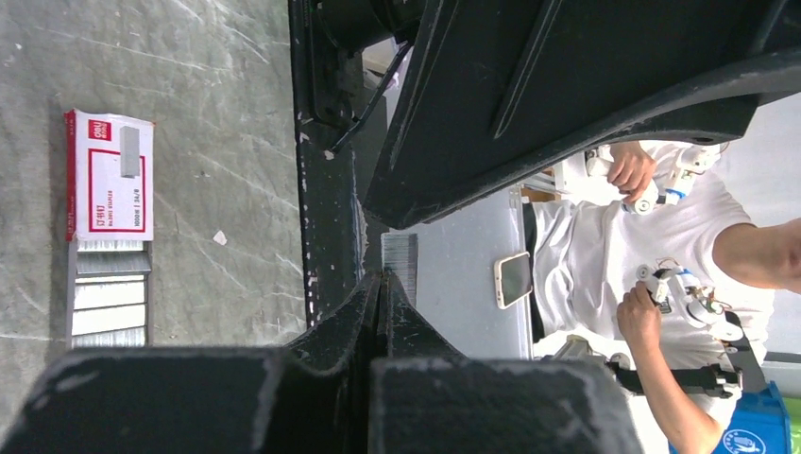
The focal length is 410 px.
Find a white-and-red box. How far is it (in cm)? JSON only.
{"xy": [110, 139], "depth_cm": 21.2}
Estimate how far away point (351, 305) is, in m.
0.11
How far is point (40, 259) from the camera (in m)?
0.20
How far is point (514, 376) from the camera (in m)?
0.03
